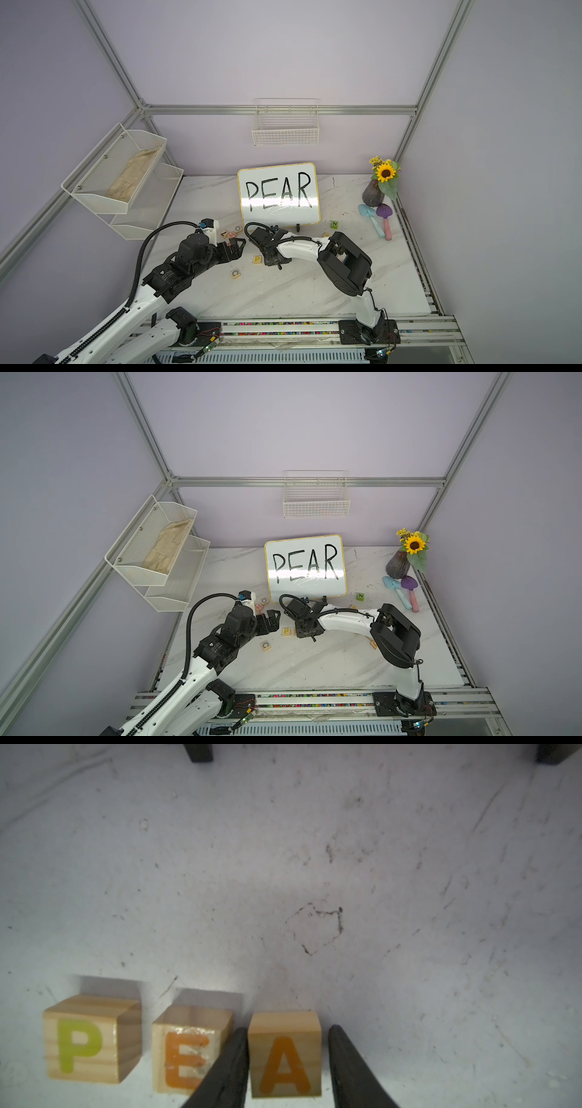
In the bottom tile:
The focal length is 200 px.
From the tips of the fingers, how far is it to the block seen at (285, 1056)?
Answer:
Approximately 1 cm.
